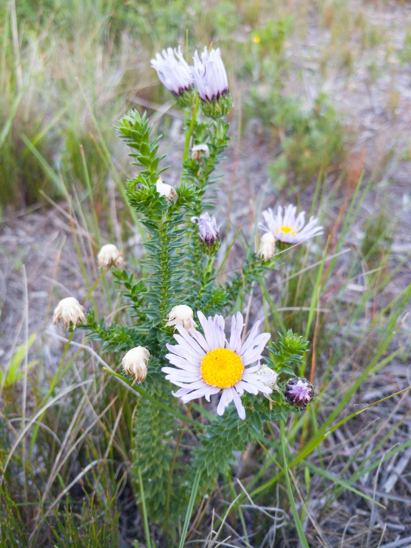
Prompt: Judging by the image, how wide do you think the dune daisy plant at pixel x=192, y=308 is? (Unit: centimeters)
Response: 9.6

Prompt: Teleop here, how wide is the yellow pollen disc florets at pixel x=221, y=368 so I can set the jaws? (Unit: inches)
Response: 0.6

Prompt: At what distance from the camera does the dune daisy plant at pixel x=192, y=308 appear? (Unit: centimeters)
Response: 23.3

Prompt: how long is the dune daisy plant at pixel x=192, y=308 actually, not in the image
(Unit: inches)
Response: 7.6

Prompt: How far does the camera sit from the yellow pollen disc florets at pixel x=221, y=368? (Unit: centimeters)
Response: 21.3

